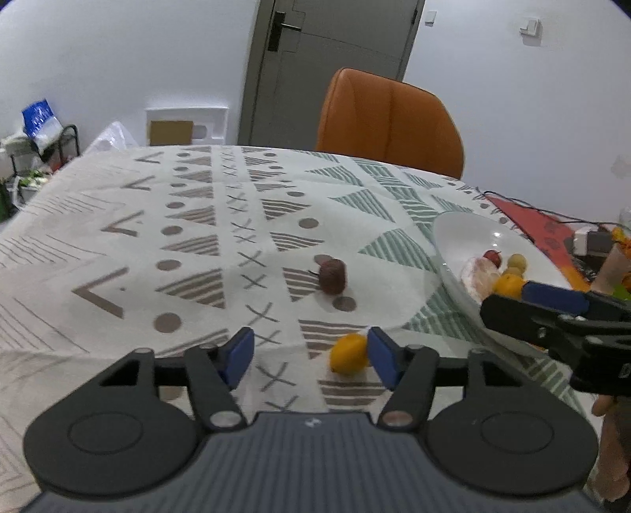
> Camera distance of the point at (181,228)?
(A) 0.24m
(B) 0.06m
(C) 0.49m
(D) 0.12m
A
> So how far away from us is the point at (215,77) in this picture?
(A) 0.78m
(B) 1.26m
B
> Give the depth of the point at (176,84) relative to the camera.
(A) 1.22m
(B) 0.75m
A
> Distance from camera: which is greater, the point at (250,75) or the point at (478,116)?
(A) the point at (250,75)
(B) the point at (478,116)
A
